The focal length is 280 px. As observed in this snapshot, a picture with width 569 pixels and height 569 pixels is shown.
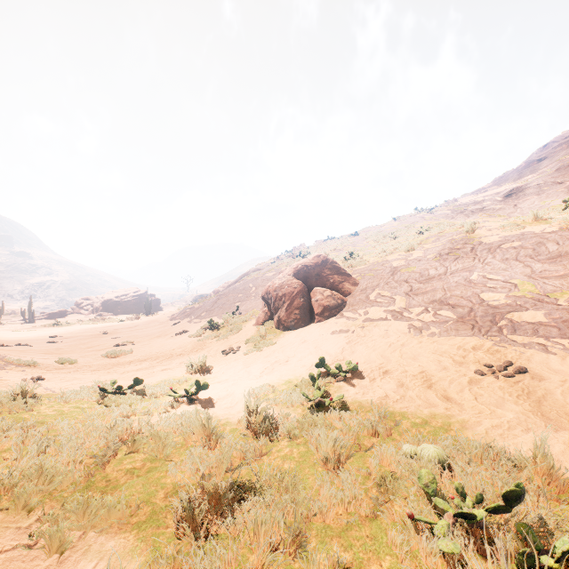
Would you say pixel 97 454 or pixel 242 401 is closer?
pixel 97 454

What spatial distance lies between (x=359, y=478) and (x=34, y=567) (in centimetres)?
251

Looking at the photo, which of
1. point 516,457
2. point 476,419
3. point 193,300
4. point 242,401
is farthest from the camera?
point 193,300

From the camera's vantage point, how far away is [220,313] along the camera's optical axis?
15938mm

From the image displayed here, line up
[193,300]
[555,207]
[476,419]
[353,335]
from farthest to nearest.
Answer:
[193,300], [555,207], [353,335], [476,419]

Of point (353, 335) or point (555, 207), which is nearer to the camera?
point (353, 335)

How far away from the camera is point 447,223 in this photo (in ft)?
58.6

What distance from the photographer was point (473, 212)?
1873 centimetres

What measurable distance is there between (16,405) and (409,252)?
12.4 m

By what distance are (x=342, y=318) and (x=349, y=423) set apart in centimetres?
591

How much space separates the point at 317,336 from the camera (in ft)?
28.1

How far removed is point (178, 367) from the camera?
313 inches

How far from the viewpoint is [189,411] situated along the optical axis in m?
4.44

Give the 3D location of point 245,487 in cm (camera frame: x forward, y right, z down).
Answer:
(262, -36, 187)

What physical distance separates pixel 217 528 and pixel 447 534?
1.70 metres

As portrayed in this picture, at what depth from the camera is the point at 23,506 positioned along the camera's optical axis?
2.31 meters

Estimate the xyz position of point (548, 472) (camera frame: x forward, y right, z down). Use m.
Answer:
(2.49, 2.31, 1.64)

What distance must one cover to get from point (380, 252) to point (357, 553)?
45.2 ft

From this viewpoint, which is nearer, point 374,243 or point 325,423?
point 325,423

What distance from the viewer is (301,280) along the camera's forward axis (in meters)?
11.2

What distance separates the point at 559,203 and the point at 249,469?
2070 centimetres

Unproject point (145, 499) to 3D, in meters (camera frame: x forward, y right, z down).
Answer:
(2.56, -1.25, 1.93)

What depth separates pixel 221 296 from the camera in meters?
18.9
